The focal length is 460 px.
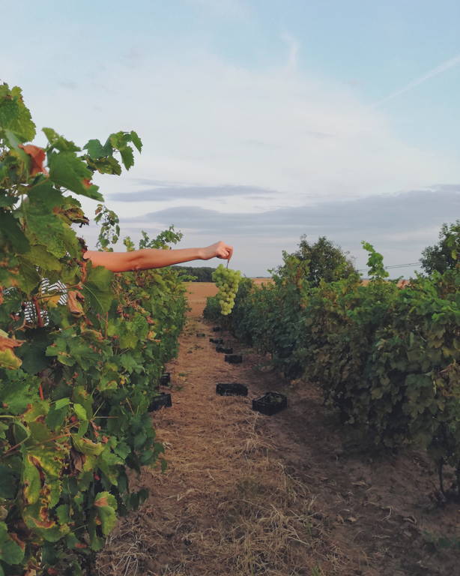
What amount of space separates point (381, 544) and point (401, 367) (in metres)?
1.66

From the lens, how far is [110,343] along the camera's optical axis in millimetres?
2873

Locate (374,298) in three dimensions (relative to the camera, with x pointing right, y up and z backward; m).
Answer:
(1.80, -0.14, -5.68)

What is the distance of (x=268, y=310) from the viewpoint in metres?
11.4

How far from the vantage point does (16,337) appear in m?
1.79

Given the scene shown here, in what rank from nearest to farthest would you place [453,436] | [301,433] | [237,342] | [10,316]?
[10,316], [453,436], [301,433], [237,342]

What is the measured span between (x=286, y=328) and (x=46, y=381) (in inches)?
306

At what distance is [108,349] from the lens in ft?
7.42

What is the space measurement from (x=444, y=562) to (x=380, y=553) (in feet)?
1.62

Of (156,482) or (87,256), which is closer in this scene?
(87,256)

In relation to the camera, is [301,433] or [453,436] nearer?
[453,436]

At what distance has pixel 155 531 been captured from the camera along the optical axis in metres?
3.92

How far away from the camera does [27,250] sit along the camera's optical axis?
1278mm

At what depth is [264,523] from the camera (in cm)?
404

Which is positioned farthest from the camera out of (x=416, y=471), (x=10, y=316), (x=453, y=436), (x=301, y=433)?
(x=301, y=433)

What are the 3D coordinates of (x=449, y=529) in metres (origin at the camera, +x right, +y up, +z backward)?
(2.01, -2.21, -4.16)

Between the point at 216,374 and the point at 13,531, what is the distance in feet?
30.2

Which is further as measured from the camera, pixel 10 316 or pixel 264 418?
pixel 264 418

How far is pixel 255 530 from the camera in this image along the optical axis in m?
3.89

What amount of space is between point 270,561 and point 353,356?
9.11ft

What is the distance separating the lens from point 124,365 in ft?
9.55

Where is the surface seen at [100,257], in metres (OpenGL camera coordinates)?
(-0.62, 0.14, -2.17)

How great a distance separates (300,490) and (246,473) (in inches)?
24.3
